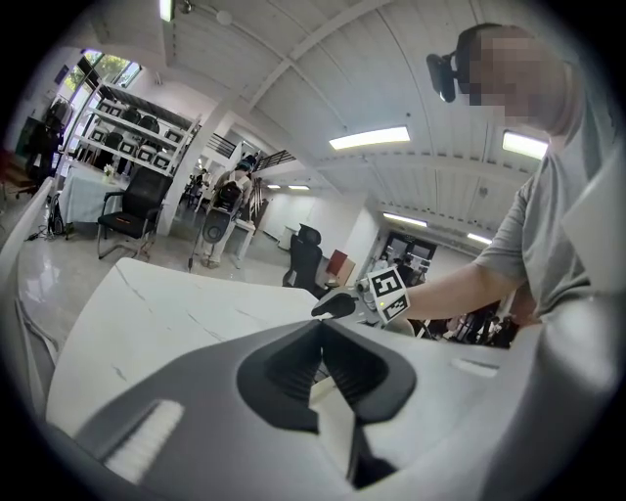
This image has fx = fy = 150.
(1) What's the as-the-crow-flies distance from the spot at pixel (329, 116) to the spot at pixel (284, 262)? Use meters. No need to be exact. Just the number.
Solution: 3.4
(2) Depth reading at the spot at pixel (345, 136)? Use meters. No need to be exact. Just the number.
Solution: 1.7
(3) From where this photo was taken, how far away is the spot at pixel (374, 243)? Use meters. No need to be exact. Just the number.
Solution: 4.8
(4) The spot at pixel (267, 123) — depth? Use meters. No need to be exact. Just the number.
Solution: 2.4
(5) Find which of the spot at pixel (284, 262) and the spot at pixel (233, 261) lies farther from the camera.
Solution: spot at pixel (284, 262)
(6) For the spot at pixel (202, 315) and the spot at pixel (329, 116), which is farther from the camera?
Solution: spot at pixel (329, 116)
